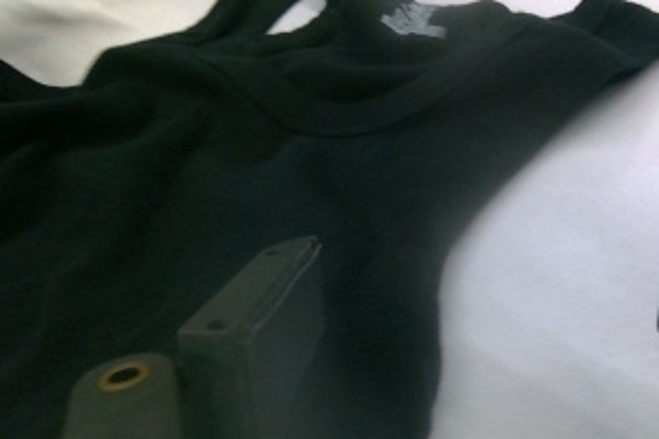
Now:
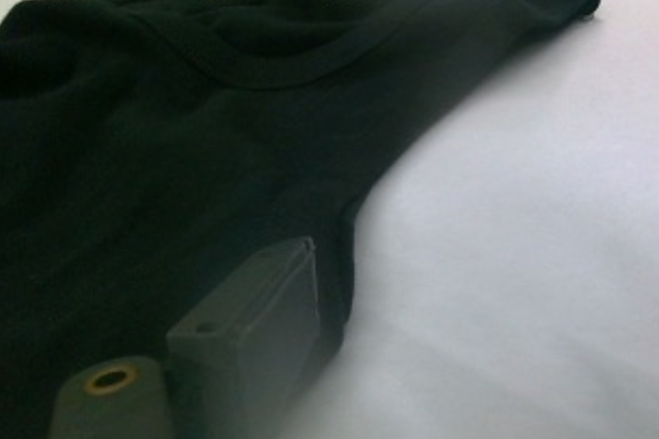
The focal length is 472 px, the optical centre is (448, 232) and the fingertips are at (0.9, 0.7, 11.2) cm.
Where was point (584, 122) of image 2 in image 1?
out of view
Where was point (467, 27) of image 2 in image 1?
[547, 70]
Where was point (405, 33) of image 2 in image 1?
[482, 76]
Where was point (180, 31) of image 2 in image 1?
[253, 77]
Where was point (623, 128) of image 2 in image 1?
out of view
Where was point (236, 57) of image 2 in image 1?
[308, 102]
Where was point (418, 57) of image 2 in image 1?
[494, 101]
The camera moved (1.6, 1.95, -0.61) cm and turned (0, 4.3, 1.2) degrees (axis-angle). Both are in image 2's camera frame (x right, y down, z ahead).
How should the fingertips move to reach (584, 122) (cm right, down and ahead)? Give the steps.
Same point in image 1: out of view, so can't triangulate
Depth ~ 18.6 cm
Right of the camera = (x - centre x) * depth / focal length = (584 - 448) * 18.6 / 472 = 5.4 cm
Down from the camera = (y - centre y) * depth / focal length = (122 - 232) * 18.6 / 472 = -4.3 cm
Offset = (right, down, depth) - fingertips = (5.4, -4.3, 18.6) - (0.9, 0.7, 11.2) = (4.5, -5.0, 7.4) cm
Between the fingers? no
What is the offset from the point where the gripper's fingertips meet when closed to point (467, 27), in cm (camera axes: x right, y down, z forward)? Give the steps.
Same point in image 1: (547, 70)
Lens distortion: small
Without the rotation = (547, 70) rotated by (0, -4.3, -1.2) degrees = (507, 70)
Shift in y = 70 - 27 = 43 px
Pixels from centre = 70 - 232 = -162 px
Depth = (focal length * move down - pixels from centre * move ahead) / shift = (472 * 1.95 - (-162) * (-0.61)) / 43 = (920.4 - 98.82) / 43 = 821.58 / 43 = 19.1 cm
Right of the camera = (x - centre x) * depth / focal length = (467 - 448) * 19.1 / 472 = 0.8 cm
Down from the camera = (y - centre y) * depth / focal length = (27 - 232) * 19.1 / 472 = -8.3 cm
Offset = (right, down, depth) - fingertips = (0.8, -8.3, 19.1) - (0.9, 0.7, 11.2) = (-0.1, -9.0, 7.9) cm
Between the fingers? no
